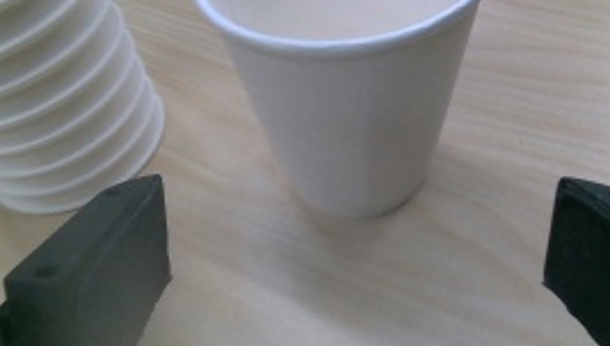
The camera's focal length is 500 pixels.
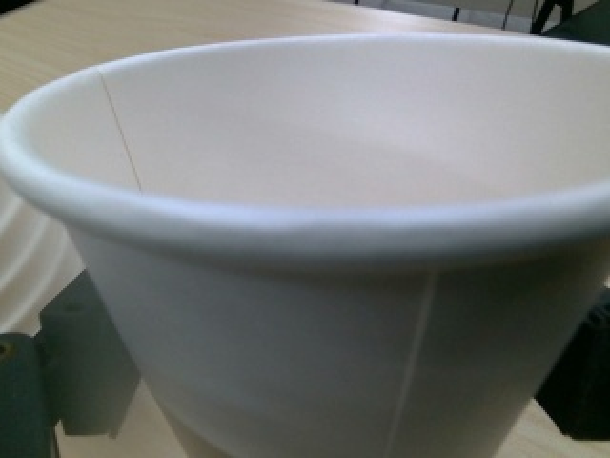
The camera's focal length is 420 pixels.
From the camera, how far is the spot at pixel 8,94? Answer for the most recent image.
0.324 m

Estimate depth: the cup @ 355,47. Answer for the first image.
0.126 m

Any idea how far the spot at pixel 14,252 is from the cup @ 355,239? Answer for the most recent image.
0.122 m

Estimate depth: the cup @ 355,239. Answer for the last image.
0.037 m

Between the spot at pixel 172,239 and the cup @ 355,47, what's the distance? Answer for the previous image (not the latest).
0.116 m

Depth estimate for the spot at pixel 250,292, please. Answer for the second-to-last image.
0.182 m

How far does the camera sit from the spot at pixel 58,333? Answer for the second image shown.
0.065 m

